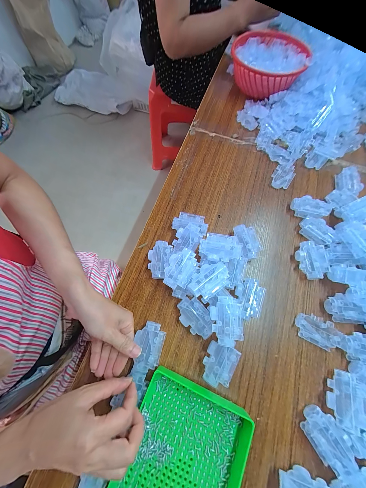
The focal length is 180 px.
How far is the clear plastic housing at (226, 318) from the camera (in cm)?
27.8
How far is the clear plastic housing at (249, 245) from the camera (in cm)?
34.1
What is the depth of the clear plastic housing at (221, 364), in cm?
27.5
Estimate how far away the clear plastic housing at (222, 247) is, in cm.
30.3
